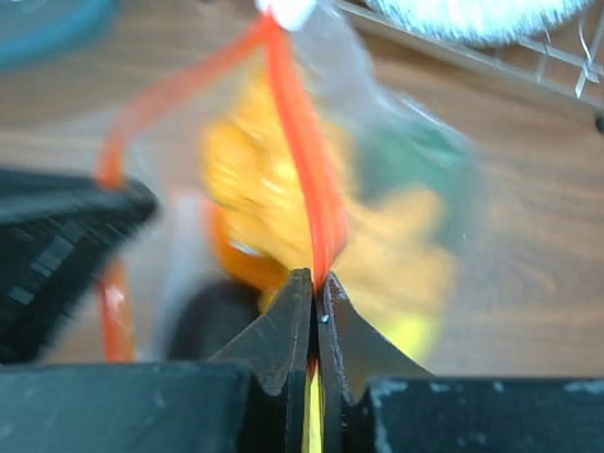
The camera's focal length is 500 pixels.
> Estimate the camera's range to the point at <602, 207>. Answer in centimeters. A rough figure will do. Leave out the unit.
43
> In this picture, how far from the camera is the point at <340, 381>? Answer in centimeters. A rough figure will do. Leave out the unit.
7
> Need depth of the point at <597, 297> from the camera. Answer in centimeters. A rough figure will do. Leave out the unit.
42
> Less than 7 centimeters between the lens and the point at <55, 256>?
no
> If I drew a straight line from the point at <480, 123> to the point at <131, 86>, how long would it be? Answer in centimeters. A rough figure will do. Leave out the unit.
31
> How far is the point at <55, 256> to the point at <340, 381>? Answer in centimeters. A rough figure will do. Leave out the unit.
13
